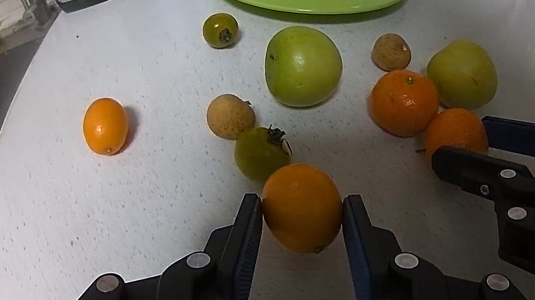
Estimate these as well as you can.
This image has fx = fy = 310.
[request] Asked which side of the smooth oval orange fruit at (105, 117) the green apple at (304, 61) is on, which answer would be the truth, right or left? Return JSON.
[reply] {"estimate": "right"}
[request] Ranking the objects by how close they appear to the image's bottom edge, closest first, does the smooth oval orange fruit at (105, 117) rank above the green apple? Return JSON.
[reply] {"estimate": "yes"}
[request] Suppose someone exchanges the positions of the green apple and the smooth oval orange fruit at (105, 117); where would the green apple sit relative to the smooth oval orange fruit at (105, 117) in the photo, left or right? Return JSON.
[reply] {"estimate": "left"}
